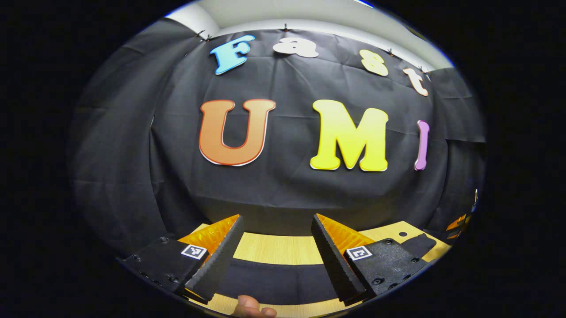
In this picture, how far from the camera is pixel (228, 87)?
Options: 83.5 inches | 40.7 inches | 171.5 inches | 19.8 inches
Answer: 19.8 inches
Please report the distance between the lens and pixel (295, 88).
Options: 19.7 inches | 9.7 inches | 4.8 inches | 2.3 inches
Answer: 19.7 inches
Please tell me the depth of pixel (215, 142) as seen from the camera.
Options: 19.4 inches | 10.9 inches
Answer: 19.4 inches
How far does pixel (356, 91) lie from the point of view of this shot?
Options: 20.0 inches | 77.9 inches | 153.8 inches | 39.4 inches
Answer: 20.0 inches
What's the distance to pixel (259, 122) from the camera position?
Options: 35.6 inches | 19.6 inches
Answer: 19.6 inches
